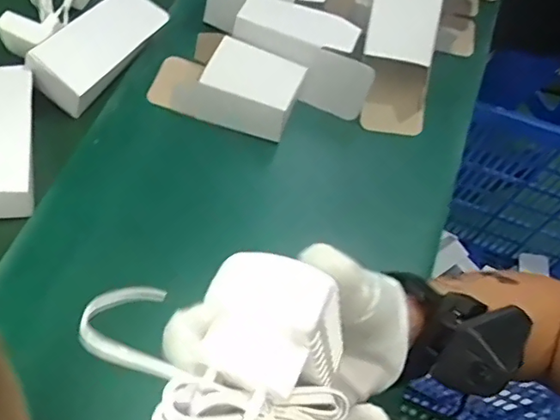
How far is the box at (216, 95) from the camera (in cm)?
52.1
